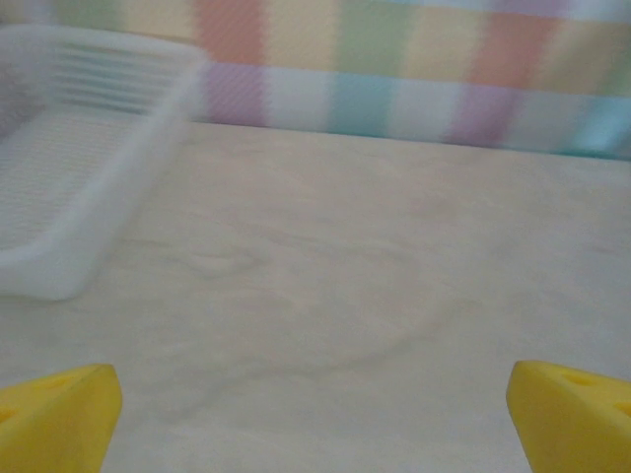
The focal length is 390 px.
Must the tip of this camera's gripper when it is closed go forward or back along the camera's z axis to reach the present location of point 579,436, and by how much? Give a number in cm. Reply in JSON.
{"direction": "back", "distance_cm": 2.2}

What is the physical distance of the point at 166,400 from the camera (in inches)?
11.32

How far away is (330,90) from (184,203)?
25.0 centimetres

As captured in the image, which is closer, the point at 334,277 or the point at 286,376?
the point at 286,376

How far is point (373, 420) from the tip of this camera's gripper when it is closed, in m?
0.225

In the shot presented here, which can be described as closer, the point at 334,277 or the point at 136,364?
the point at 136,364

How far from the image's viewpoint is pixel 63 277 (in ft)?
1.001

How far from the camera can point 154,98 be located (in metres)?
0.503

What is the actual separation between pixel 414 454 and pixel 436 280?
16.5 centimetres

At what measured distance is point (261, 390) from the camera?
298 mm

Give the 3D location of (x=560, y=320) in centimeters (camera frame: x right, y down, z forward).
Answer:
(23.5, 7.8, 36.0)

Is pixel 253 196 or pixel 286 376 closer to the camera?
pixel 286 376

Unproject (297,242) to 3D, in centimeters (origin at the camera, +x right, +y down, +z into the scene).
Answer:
(-1.3, 0.5, 40.3)

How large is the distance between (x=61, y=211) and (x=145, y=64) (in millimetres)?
208

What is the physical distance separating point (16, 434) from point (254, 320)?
27.8 centimetres

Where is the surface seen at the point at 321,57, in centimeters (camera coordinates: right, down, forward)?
(1.5, -23.0, 49.1)

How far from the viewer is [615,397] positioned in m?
0.071

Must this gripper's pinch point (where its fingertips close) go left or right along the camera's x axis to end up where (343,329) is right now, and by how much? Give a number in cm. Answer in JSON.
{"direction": "right", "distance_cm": 2.9}

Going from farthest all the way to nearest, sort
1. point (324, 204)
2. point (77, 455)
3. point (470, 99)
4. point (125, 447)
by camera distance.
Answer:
point (470, 99), point (324, 204), point (125, 447), point (77, 455)

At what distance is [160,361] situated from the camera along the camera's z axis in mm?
307

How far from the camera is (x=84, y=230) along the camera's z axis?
0.306m

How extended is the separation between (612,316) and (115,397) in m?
0.436

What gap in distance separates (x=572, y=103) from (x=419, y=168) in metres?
0.235

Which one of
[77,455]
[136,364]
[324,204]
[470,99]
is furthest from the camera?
[470,99]

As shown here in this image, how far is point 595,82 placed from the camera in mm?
501

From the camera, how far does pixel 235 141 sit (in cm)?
51.7

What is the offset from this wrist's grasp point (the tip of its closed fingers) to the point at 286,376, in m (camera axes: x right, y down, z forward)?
(-0.019, 0.075, 0.213)
